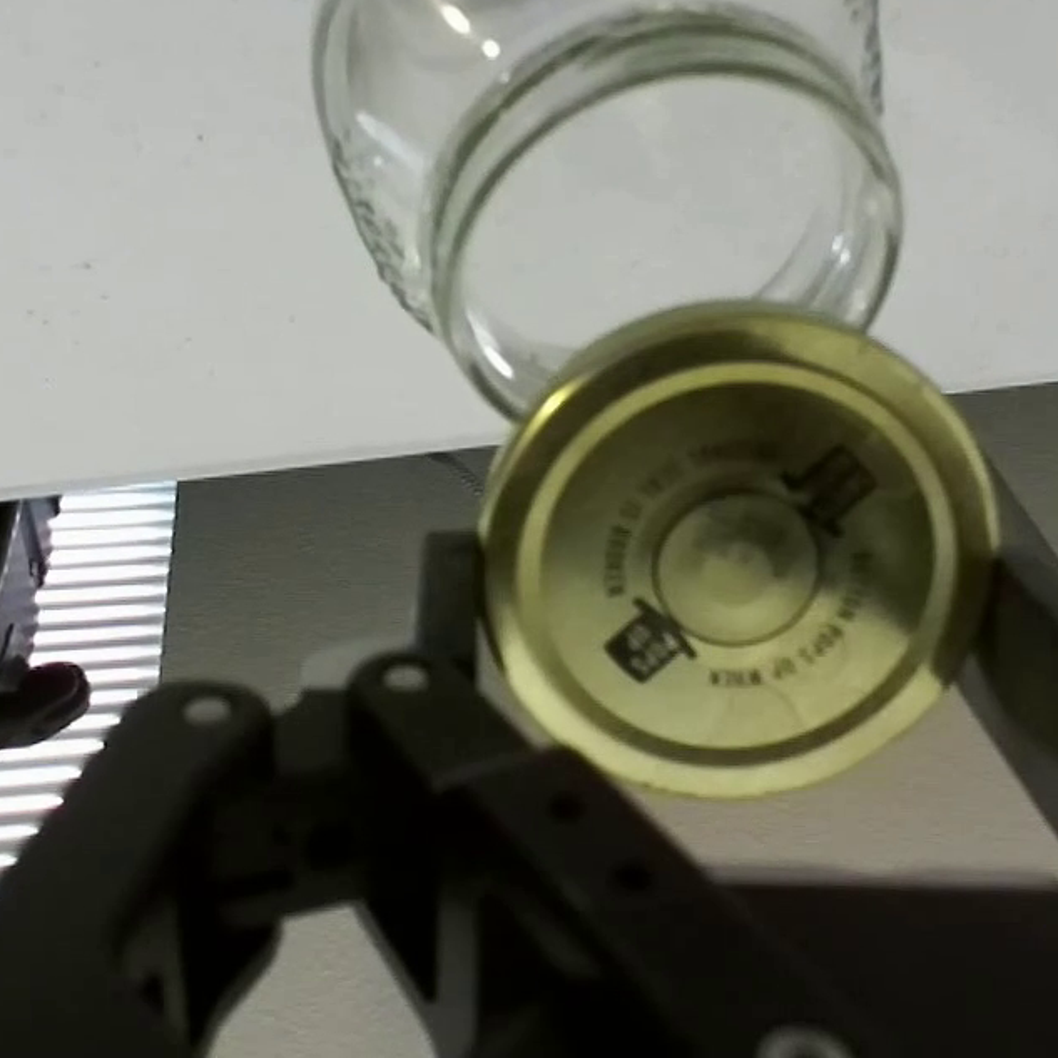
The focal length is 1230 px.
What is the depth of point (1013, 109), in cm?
34.5
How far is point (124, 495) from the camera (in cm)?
100.1
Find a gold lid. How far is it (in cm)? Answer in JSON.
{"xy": [737, 500], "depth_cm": 15.5}
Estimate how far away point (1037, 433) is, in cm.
100.5
